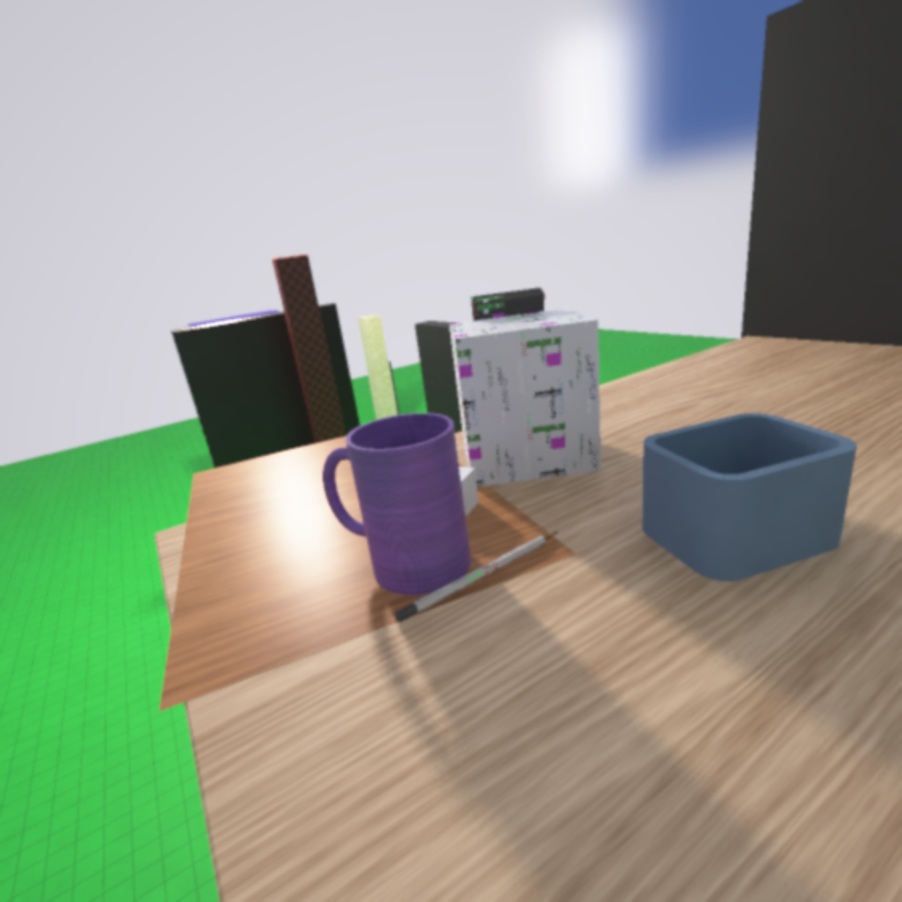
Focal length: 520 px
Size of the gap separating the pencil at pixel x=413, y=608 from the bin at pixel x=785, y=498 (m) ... 0.064 m
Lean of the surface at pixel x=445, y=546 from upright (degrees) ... 0 deg
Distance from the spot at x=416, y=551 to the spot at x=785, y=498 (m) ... 0.233 m
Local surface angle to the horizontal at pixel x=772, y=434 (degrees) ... 90 deg
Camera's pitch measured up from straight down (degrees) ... 69 deg
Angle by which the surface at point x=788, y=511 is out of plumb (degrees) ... 0 deg
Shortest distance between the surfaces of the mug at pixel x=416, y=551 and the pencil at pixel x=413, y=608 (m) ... 0.004 m
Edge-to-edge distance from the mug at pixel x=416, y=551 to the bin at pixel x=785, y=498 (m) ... 0.133 m
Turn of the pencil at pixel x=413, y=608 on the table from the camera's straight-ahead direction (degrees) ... 58 deg
